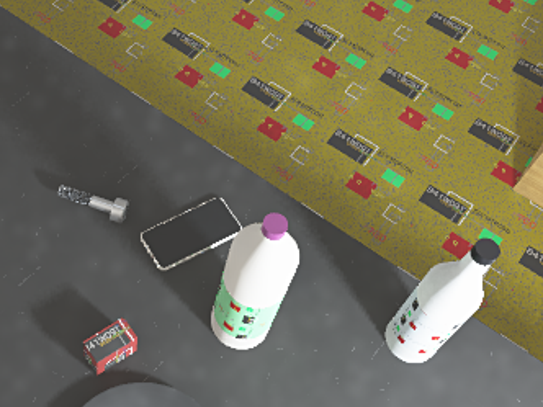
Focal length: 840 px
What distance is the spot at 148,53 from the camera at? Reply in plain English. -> Seen from the camera, the spot at 148,53 lies at a depth of 8.3 feet.
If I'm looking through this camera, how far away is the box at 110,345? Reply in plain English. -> Relative to the camera, the box at 110,345 sits at a depth of 3.9 feet.
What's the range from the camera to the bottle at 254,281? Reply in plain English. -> The z-distance from the camera to the bottle at 254,281 is 3.5 feet.
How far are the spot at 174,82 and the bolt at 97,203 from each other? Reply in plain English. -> The spot at 174,82 and the bolt at 97,203 are 4.0 feet apart.
